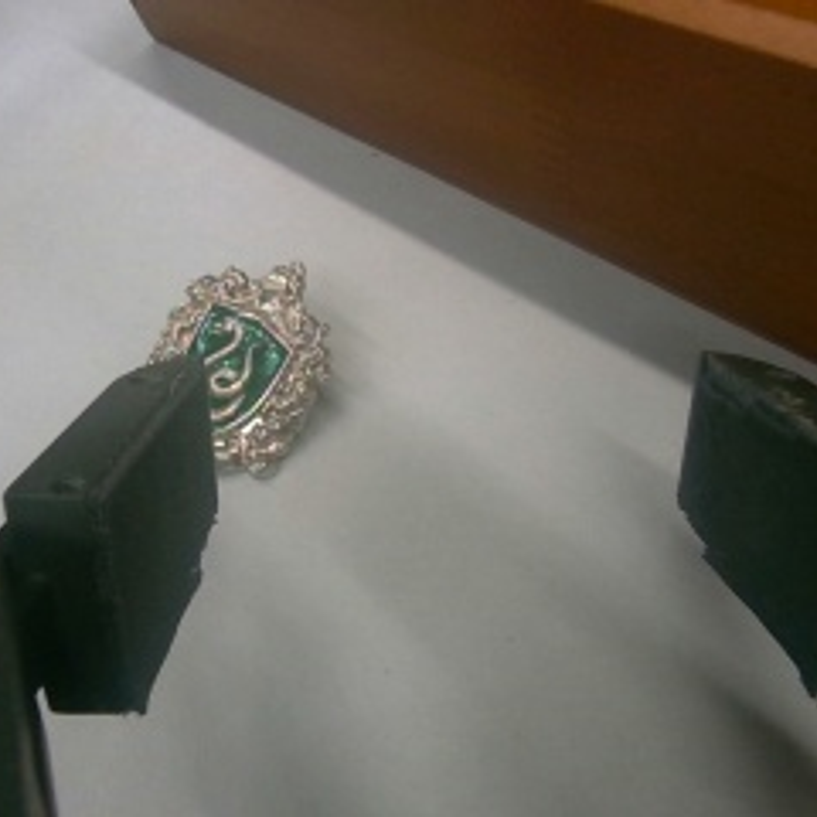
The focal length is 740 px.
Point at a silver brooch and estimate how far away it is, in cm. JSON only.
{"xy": [246, 325], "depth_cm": 12.9}
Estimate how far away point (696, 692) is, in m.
0.101
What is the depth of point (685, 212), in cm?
11.3
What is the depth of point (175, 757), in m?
0.111
